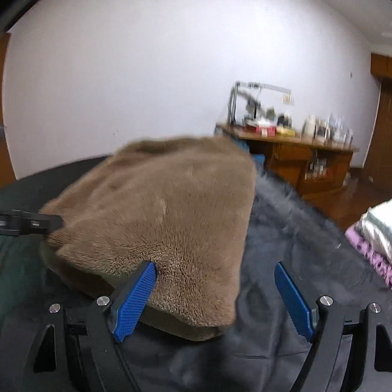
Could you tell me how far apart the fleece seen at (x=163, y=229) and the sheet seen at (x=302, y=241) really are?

20 cm

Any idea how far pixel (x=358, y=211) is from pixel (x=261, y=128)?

155 cm

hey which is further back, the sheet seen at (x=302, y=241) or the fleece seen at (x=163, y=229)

the sheet

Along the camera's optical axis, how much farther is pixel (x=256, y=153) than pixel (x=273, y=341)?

129 cm

